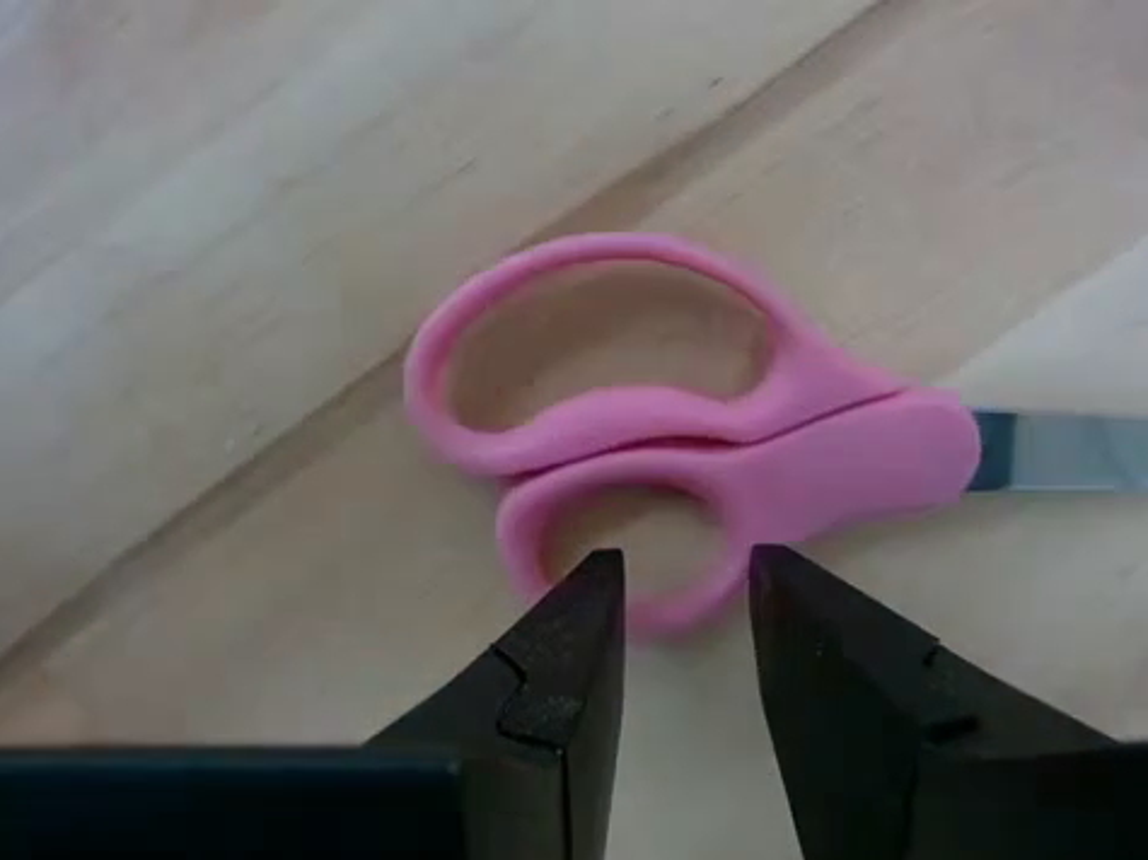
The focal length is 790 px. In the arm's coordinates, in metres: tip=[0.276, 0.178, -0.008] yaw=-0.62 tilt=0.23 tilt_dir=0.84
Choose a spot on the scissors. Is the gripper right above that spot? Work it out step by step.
Scissors: pixel (733, 448)
Spot straight below the gripper: (687, 571)
Gap right in the image ≈ 0.006 m
Gap up in the image ≈ 0.018 m
Image right, in the arm's axes = (cos(yaw), sin(yaw)) = (cos(-0.62), sin(-0.62)) = (0.814, -0.581)
Image up, in the arm's axes = (-sin(yaw), cos(yaw)) = (0.581, 0.814)
Move = gap right · image right + gap up · image up = 0.006 · (0.814, -0.581) + 0.018 · (0.581, 0.814) = (0.015, 0.011) m
Goal = tip + move = (0.276, 0.178) + (0.015, 0.011) = (0.291, 0.189) m
Distance to move = √(0.015² + 0.011²) = 0.019 m
Lined up (within 0.02 m)? 0.019 < 0.02, so yes
